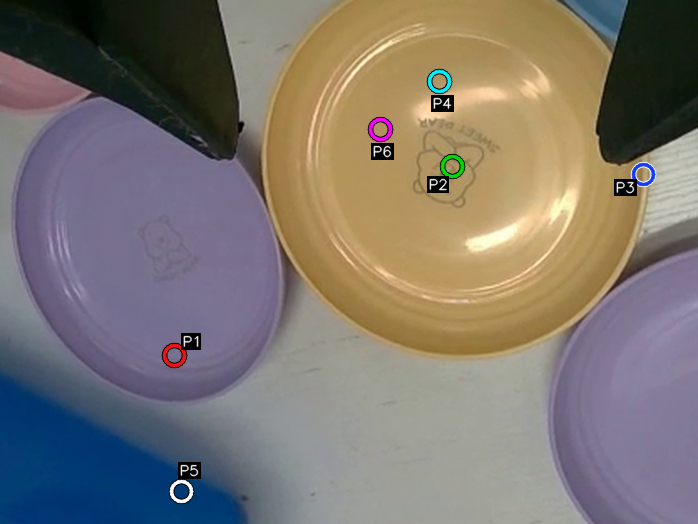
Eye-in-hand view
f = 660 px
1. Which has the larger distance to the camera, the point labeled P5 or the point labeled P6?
The point labeled P5
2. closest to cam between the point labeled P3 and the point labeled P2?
The point labeled P3
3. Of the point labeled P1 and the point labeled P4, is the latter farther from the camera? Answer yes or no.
No
